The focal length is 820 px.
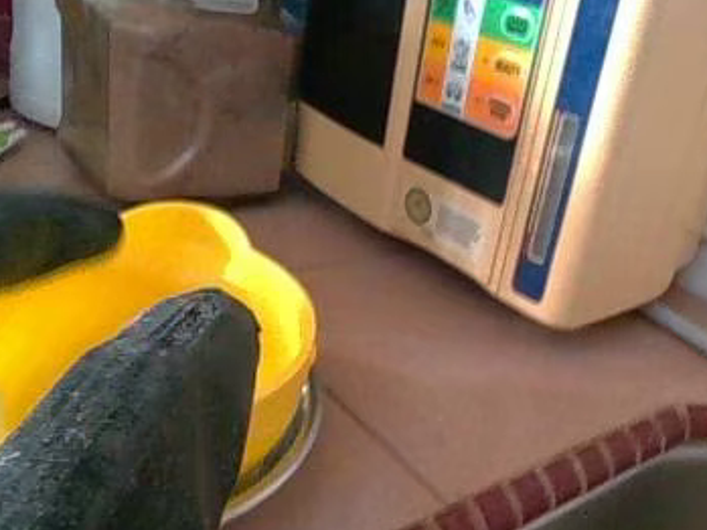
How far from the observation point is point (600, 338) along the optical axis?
1.343 feet

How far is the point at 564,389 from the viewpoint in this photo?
1.193 feet

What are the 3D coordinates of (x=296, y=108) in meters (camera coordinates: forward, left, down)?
(0.487, 0.033, -0.094)

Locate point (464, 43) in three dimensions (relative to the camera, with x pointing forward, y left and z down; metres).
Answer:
(0.378, -0.053, -0.105)

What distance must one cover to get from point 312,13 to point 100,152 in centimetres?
14.2

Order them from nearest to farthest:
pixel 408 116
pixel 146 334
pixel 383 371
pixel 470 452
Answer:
pixel 146 334
pixel 470 452
pixel 383 371
pixel 408 116

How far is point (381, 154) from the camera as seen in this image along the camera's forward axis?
43.4 cm

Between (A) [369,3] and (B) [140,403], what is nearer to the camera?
(B) [140,403]

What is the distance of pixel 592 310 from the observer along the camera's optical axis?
0.379 m

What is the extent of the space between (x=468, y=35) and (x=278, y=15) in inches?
5.05

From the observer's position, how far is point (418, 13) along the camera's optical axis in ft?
1.306

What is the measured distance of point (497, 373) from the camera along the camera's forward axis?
36.9 cm

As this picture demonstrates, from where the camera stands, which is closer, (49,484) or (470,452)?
(49,484)

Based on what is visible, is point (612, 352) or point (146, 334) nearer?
point (146, 334)

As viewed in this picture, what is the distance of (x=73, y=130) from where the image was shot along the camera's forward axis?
1.576 ft

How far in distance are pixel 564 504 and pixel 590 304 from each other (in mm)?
103

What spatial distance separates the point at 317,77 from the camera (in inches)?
18.46

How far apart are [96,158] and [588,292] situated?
277 millimetres

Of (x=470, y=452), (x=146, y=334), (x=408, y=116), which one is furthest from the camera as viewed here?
(x=408, y=116)

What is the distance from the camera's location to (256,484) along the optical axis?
24.7 centimetres

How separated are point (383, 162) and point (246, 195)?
0.098 metres

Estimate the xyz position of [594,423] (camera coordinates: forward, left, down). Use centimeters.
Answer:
(34.5, -10.7, 7.1)

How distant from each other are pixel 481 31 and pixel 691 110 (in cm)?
10.5
